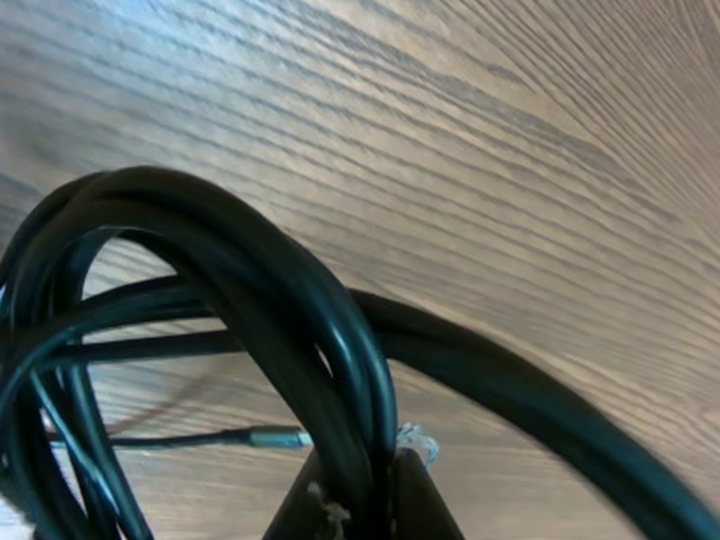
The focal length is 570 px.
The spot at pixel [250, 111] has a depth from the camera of 222 mm.
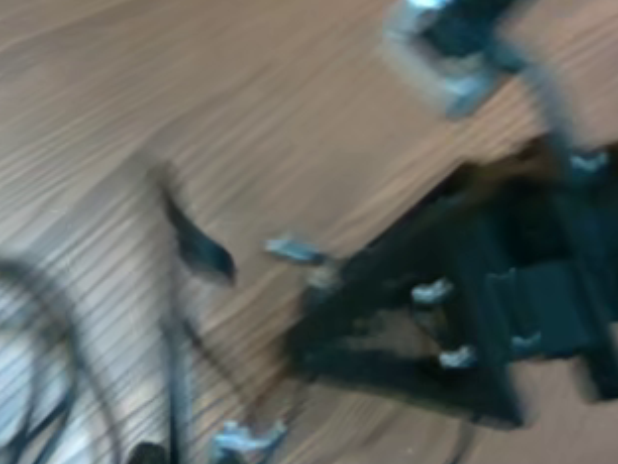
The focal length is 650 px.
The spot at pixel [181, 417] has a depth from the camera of 357 mm.
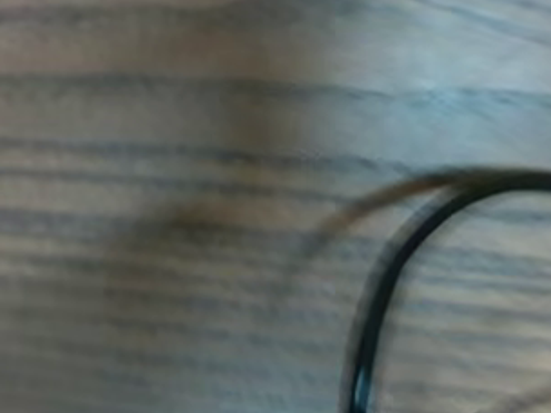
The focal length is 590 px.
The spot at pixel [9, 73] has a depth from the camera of 135 mm.
